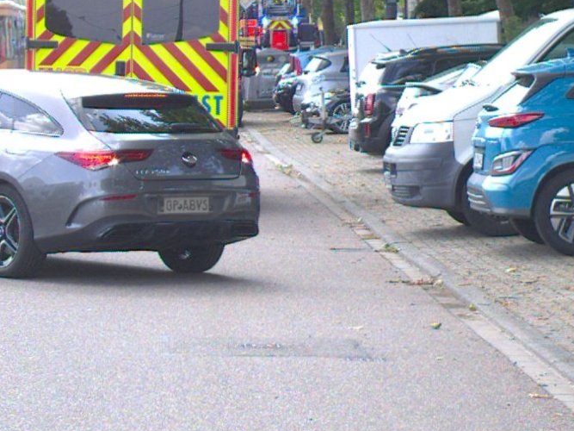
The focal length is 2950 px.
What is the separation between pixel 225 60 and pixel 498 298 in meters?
10.8

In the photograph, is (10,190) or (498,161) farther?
(498,161)

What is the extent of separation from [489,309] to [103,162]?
3.07m

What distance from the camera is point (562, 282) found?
2040 cm

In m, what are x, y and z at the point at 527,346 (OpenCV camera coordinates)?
(1.34, 0.72, 16.50)

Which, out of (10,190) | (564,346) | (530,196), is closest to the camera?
(564,346)

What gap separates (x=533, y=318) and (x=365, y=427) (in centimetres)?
544

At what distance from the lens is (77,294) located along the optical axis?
1940cm

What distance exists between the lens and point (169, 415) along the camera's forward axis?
12.9m

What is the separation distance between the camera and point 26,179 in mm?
20942

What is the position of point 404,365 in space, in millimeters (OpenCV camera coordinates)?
(602, 760, 15190)

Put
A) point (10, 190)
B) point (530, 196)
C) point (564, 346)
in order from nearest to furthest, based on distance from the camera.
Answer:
point (564, 346), point (10, 190), point (530, 196)

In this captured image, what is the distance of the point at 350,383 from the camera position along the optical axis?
14230 mm

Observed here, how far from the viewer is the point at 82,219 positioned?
2016cm

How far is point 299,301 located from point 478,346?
119 inches

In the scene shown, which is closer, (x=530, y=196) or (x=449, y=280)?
(x=449, y=280)

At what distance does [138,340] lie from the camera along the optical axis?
16.2m

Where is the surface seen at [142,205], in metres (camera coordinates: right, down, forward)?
(-0.98, -0.07, 20.04)

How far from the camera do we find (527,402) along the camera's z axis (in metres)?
13.6

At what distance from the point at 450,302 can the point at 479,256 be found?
380 centimetres

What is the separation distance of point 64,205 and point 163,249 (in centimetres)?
87

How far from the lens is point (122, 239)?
65.9 ft

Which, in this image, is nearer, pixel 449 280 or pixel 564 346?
pixel 564 346
